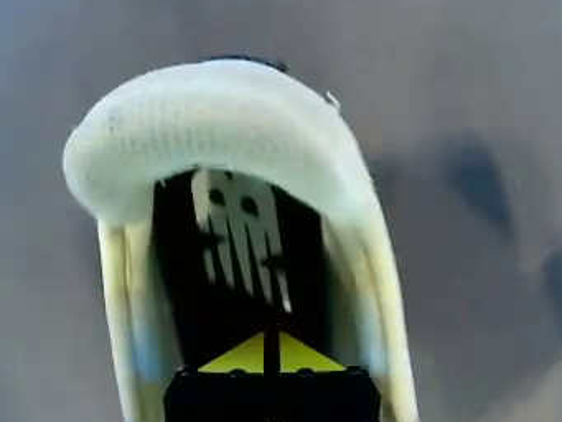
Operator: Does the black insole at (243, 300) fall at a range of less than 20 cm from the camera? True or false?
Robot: True
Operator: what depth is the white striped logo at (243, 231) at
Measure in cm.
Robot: Roughly 12 cm
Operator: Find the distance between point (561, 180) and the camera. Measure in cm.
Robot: Roughly 16 cm
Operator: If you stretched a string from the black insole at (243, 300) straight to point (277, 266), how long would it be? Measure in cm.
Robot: Roughly 2 cm
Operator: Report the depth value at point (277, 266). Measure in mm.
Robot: Roughly 121 mm
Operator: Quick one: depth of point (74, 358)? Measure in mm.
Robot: Roughly 165 mm
